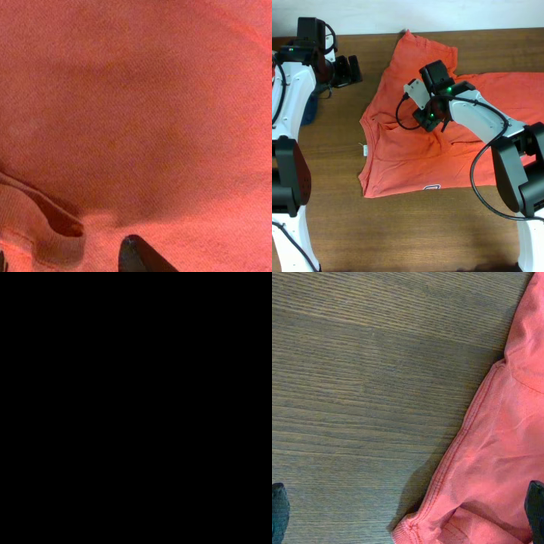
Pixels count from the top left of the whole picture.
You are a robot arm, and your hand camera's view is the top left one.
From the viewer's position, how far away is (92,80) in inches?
4.24

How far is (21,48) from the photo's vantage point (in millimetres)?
101

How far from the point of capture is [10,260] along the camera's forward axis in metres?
0.102

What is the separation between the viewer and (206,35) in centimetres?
11.5

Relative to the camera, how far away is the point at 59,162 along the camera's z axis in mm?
107

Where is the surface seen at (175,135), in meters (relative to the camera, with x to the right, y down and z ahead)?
(0.012, 0.000, 0.115)

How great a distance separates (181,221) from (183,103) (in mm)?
39

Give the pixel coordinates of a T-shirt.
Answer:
[146, 77]

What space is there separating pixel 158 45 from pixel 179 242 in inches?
2.57

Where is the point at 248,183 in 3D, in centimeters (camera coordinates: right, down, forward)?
(3.6, 1.5, 12.2)

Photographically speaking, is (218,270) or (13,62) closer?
(13,62)

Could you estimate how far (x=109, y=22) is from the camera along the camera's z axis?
0.352ft

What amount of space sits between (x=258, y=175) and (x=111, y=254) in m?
0.055

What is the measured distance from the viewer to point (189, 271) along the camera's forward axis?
0.120 m

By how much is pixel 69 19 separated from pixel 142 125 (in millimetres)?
41

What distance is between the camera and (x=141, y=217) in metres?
0.115

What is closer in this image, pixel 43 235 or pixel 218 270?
pixel 43 235
